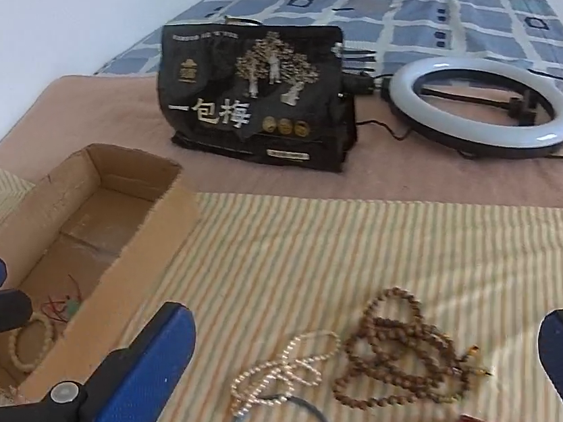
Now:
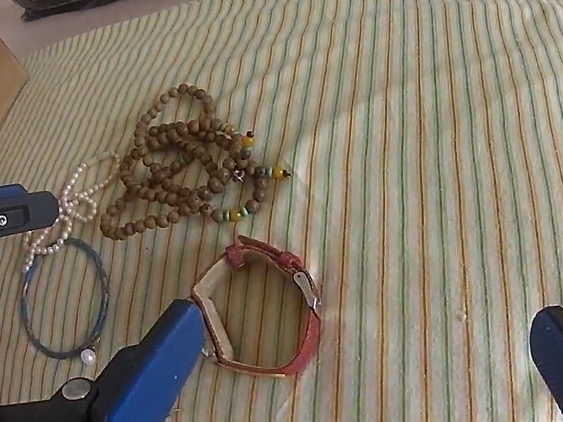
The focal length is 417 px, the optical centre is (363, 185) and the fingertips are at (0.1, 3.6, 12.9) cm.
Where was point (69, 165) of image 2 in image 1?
[281, 331]
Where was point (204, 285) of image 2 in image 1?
out of view
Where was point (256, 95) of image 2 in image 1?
[455, 307]
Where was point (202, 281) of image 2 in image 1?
out of view
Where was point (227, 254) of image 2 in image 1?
out of view
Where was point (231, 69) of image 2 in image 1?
[432, 281]
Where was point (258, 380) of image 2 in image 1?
out of view
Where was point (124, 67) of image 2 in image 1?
[324, 249]
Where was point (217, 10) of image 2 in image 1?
[404, 217]
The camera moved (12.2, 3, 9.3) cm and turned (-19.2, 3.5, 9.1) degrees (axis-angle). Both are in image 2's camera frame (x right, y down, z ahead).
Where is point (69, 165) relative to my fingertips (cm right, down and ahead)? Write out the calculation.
In image 1: (281, 331)
Lens distortion: too large to triangulate
Estimated depth ≈ 22.5 cm
Right of the camera ≈ -19.4 cm
Down from the camera ≈ -1.4 cm
Offset = (right, down, depth) - fingertips = (-19.4, -1.4, 22.5) - (0.1, 3.6, 12.9) = (-19.5, -5.0, 9.6) cm
If I closed now, would that point be between the fingertips? no
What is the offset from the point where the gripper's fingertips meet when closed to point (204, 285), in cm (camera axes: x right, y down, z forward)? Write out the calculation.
In image 1: out of view, so can't triangulate
Estimated depth ≈ 17.2 cm
Right of the camera ≈ -7.1 cm
Down from the camera ≈ 4.5 cm
Offset = (right, down, depth) - fingertips = (-7.1, 4.5, 17.2) - (0.1, 3.6, 12.9) = (-7.2, 0.9, 4.3) cm
If I closed now, would that point be between the fingertips? no
